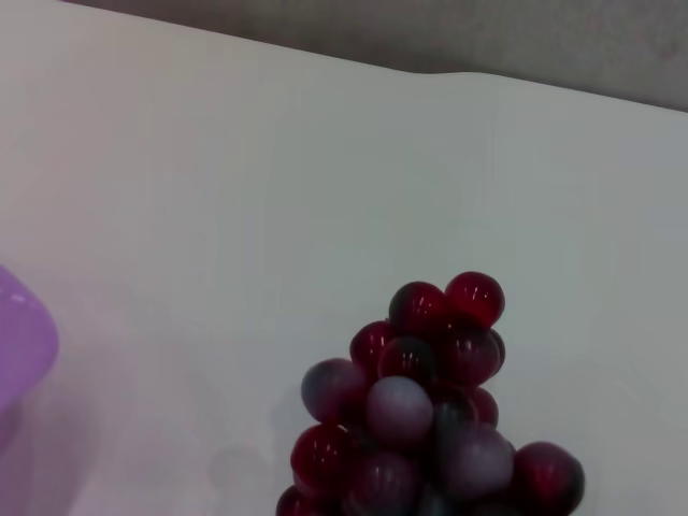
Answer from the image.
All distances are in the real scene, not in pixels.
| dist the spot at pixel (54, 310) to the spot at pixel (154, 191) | 91 mm |
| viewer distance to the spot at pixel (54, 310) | 275 mm |
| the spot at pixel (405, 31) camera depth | 493 mm |
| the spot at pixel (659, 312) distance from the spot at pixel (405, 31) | 288 mm |
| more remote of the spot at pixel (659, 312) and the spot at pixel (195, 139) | the spot at pixel (195, 139) |
